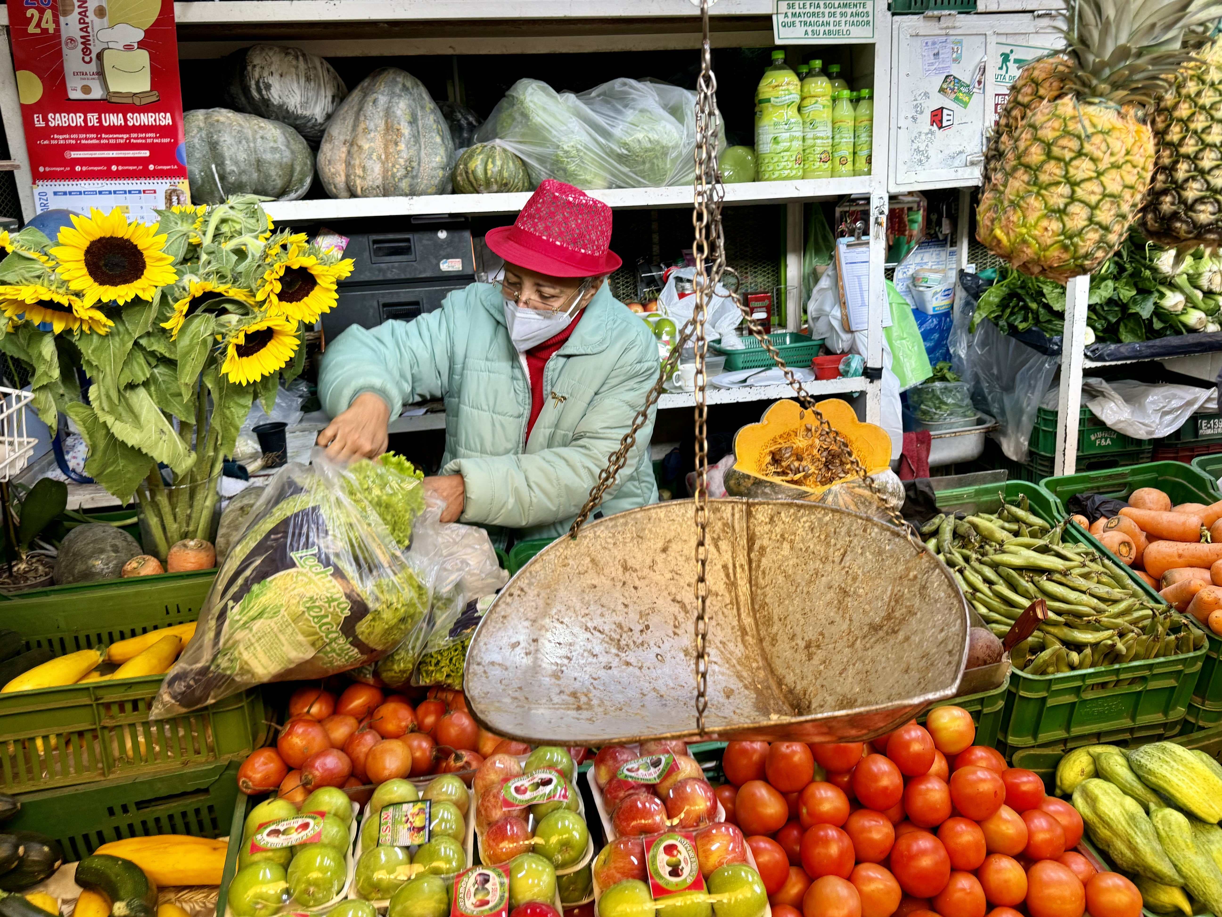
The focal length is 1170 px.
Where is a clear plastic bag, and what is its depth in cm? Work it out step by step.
Position in the image: (308, 584)
Endpoints: (152, 716), (418, 479)
Size in pixels = √((418 - 152)² + (716 - 479)²) = 356 px
True size ≈ 50.4 cm
Depth = focal length · true size / size in pixels = 1170 · 50.4 / 356 = 165.6 cm
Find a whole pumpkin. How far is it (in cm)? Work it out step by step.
Position in the image: (386, 141)
Endpoints: (323, 182), (436, 108)
Size in pixels = √((436 - 323)² + (182 - 108)²) = 135 px
True size ≈ 29.9 cm
Depth = focal length · true size / size in pixels = 1170 · 29.9 / 135 = 259.1 cm
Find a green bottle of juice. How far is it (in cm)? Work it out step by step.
Position in the image: (777, 124)
Endpoints: (777, 180), (779, 51)
Size in pixels = √((779 - 777)² + (180 - 51)²) = 129 px
True size ≈ 30.3 cm
Depth = focal length · true size / size in pixels = 1170 · 30.3 / 129 = 274.8 cm
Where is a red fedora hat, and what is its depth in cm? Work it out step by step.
Position in the image: (559, 234)
Endpoints: (488, 233), (610, 235)
Size in pixels = √((610 - 488)² + (235 - 233)²) = 122 px
True size ≈ 23.0 cm
Depth = focal length · true size / size in pixels = 1170 · 23.0 / 122 = 220.6 cm
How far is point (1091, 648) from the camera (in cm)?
207.4
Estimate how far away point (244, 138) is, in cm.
247.0
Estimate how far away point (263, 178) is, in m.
2.495
